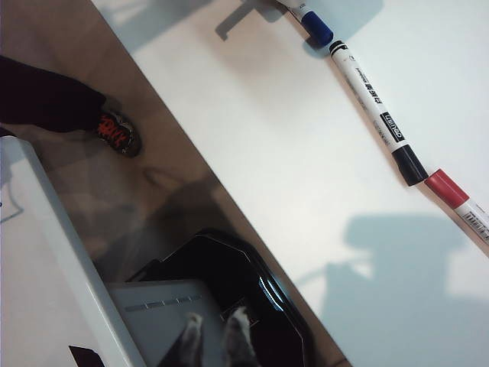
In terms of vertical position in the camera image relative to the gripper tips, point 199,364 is further down.
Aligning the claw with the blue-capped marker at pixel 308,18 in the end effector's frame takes 5.9 cm right and 4.1 cm up.
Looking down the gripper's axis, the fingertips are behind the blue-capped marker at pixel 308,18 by 30.0 cm.
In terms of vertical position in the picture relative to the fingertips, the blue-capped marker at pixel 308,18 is further up.
